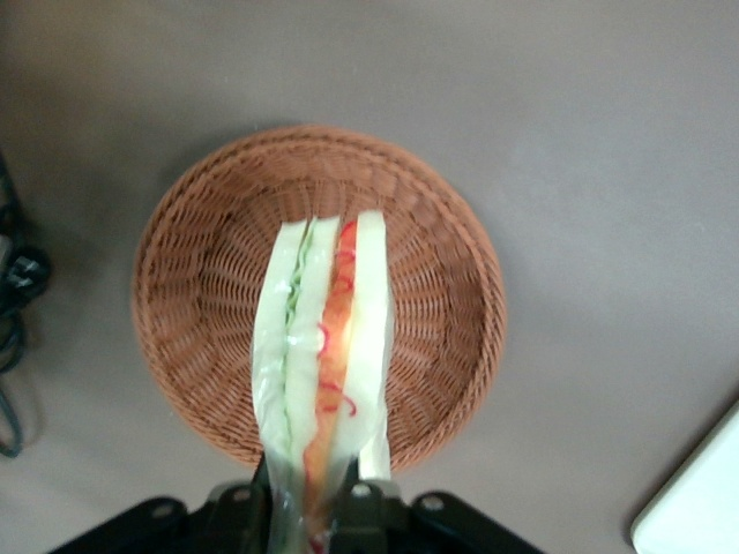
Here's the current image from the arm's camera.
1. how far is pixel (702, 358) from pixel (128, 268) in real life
0.516 m
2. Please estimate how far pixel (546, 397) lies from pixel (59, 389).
0.473 m
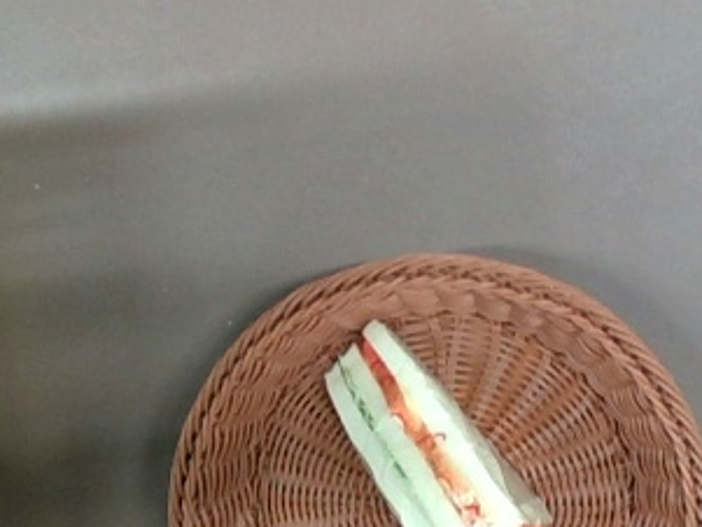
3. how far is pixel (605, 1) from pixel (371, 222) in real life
0.180 m
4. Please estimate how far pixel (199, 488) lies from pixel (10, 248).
0.183 m
